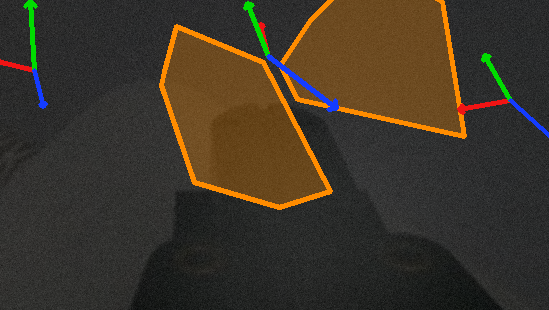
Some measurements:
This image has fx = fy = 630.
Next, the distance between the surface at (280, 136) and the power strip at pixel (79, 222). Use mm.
Looks like 45 mm.
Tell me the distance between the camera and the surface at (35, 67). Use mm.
It's 163 mm away.
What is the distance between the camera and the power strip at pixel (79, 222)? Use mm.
The camera is 111 mm from the power strip at pixel (79, 222).
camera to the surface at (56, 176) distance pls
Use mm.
Looks like 115 mm.
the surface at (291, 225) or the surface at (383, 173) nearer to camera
That would be the surface at (291, 225).
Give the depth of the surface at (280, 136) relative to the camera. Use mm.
About 90 mm.
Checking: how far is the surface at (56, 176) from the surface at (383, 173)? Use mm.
82 mm
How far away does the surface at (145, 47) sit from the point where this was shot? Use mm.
The camera is 170 mm from the surface at (145, 47).
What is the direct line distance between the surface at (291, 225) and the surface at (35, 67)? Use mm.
Best guess: 115 mm.
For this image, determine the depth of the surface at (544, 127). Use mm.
I'd estimate 172 mm.
